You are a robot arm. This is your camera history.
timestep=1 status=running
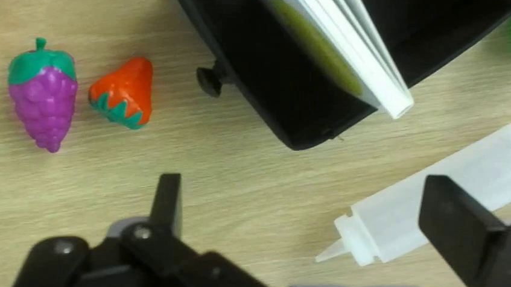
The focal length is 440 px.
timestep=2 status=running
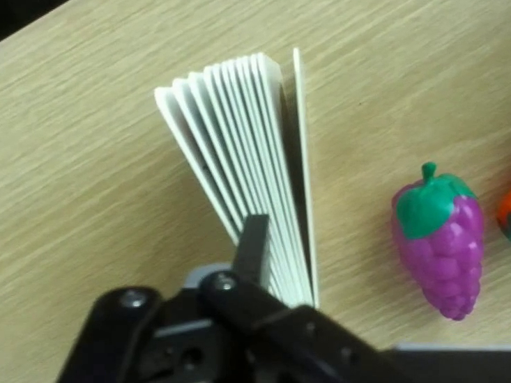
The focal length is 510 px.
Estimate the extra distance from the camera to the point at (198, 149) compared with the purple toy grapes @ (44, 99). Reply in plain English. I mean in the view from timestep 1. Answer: Just about 7.5 cm.
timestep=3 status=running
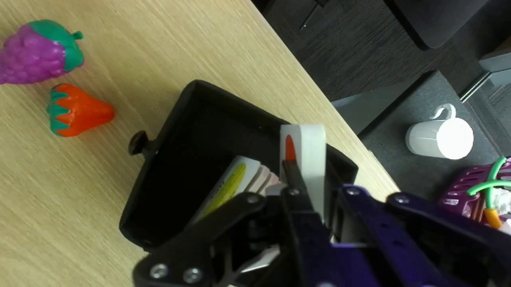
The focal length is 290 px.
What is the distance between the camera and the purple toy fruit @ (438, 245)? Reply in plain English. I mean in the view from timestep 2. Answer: About 22.1 cm from the camera.
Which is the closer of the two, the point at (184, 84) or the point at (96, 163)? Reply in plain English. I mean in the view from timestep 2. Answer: Should be the point at (184, 84).
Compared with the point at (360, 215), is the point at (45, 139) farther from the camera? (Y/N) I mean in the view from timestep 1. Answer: N.
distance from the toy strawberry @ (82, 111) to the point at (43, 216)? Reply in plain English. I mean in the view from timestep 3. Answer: It's about 11.2 cm.
